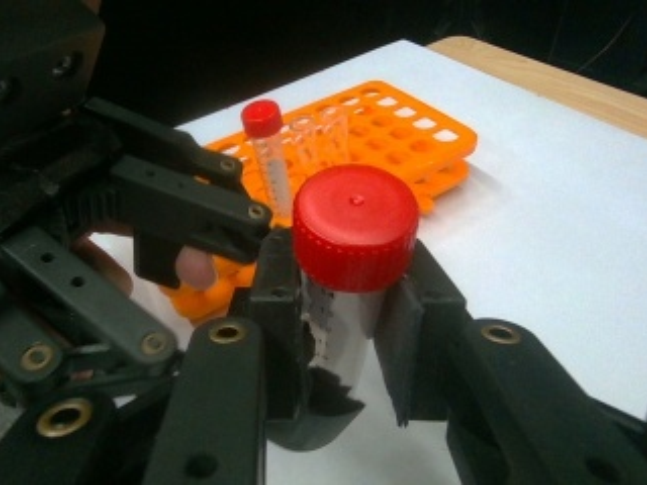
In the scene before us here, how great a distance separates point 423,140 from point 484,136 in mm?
107

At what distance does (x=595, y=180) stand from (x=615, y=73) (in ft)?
4.267

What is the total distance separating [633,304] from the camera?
26.9 centimetres

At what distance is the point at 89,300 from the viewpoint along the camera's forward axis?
3.72 inches

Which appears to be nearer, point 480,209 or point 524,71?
point 480,209

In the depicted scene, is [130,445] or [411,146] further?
[411,146]

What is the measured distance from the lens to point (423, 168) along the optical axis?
0.995 ft

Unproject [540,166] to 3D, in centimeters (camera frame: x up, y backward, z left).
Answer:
(6.1, -36.3, -17.4)

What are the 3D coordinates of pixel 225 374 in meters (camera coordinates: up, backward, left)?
(-0.018, -0.060, 0.014)

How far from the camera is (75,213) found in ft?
0.384

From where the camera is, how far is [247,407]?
0.177 feet

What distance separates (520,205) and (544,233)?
0.031m

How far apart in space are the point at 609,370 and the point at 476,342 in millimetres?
219

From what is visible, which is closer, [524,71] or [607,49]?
[524,71]

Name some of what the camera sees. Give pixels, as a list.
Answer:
- red-capped tube (352, 263)

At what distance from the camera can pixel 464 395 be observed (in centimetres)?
7.4

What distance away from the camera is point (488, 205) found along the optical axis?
0.337 meters

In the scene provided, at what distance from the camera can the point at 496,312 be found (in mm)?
272
